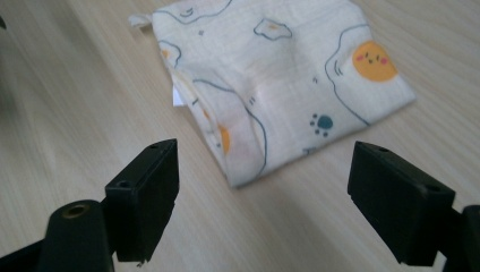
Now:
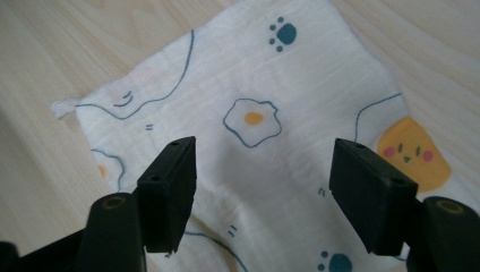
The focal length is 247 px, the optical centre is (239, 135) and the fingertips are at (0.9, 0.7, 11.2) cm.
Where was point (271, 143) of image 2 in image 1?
[285, 41]
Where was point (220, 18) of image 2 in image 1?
out of view
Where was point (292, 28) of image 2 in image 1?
out of view
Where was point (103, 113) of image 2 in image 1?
[171, 18]
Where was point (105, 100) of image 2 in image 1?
[175, 10]
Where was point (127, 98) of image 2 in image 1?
[189, 12]
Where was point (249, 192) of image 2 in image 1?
[267, 72]
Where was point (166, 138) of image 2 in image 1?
[212, 41]
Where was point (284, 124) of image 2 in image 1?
[294, 34]
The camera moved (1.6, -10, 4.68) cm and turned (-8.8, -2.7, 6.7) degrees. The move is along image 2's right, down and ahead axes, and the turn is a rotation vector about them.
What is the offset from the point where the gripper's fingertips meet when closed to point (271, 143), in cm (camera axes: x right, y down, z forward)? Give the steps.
Match in image 1: (285, 41)
Lens distortion: small
With the camera's turn undone = (285, 41) rotated by (8.8, 2.7, -6.7) degrees = (287, -13)
Shift in y = -13 − 143 = -156 px
Pixels from centre = -13 − 135 = -148 px
Depth = (focal length × move down − pixels from centre × move ahead) / shift = (247 × (-10) − (-148) × 4.68) / (-156) = (-2470 − (-692.64)) / (-156) = -1777.36 / (-156) = 11.4 cm
Right of the camera = (x − centre x) × depth / focal length = (271 − 239) × 11.4 / 247 = 1.5 cm
Down from the camera = (y − centre y) × depth / focal length = (143 − 135) × 11.4 / 247 = 0.4 cm
From the fingertips = (right, down, depth) − fingertips = (1.5, 0.4, 11.4) − (0.9, 0.7, 11.2) = (0.6, -0.3, 0.2) cm
If I closed now, would that point be between the fingertips? yes
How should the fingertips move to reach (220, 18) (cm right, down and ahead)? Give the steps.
Match in image 1: out of view, so can't triangulate
Depth ≈ 12.9 cm
Right of the camera = (x − centre x) × depth / focal length = (220 − 239) × 12.9 / 247 = -1.0 cm
Down from the camera = (y − centre y) × depth / focal length = (18 − 135) × 12.9 / 247 = -6.1 cm
From the fingertips = (right, down, depth) − fingertips = (-1.0, -6.1, 12.9) − (0.9, 0.7, 11.2) = (-1.9, -6.8, 1.7) cm
If I closed now, would that point be between the fingertips? no
